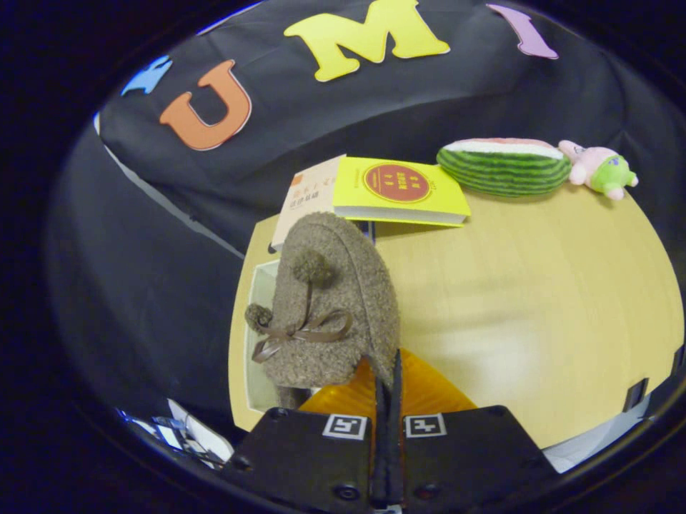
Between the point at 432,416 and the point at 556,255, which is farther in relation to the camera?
the point at 556,255

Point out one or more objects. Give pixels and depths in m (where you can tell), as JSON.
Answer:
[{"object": "amber translucent panel", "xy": [423, 392], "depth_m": 0.084}, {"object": "counter", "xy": [529, 300], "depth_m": 0.281}, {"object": "watermelon plush", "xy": [503, 167], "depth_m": 0.317}, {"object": "brown fuzzy slipper", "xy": [334, 300]}, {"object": "yellow book", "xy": [399, 189], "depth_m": 0.417}]

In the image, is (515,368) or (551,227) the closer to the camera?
(515,368)

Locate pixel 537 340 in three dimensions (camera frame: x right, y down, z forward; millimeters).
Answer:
(295, 153, 238)

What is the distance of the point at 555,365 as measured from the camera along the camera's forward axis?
0.639 ft

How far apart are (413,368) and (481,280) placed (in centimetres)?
31.6

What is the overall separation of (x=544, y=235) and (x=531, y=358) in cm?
27.8

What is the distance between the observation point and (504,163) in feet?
1.01

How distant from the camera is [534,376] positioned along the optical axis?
0.21 meters

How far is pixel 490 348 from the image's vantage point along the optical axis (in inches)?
10.91

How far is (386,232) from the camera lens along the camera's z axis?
504 mm

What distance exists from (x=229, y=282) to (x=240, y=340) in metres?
0.49

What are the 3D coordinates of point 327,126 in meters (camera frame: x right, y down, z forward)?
(-0.063, -0.414, 0.543)

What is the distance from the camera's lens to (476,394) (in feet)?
0.80

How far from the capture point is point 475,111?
426 millimetres

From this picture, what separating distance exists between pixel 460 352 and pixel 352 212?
0.33 metres

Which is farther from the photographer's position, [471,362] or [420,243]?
[420,243]

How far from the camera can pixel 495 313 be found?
0.999 feet
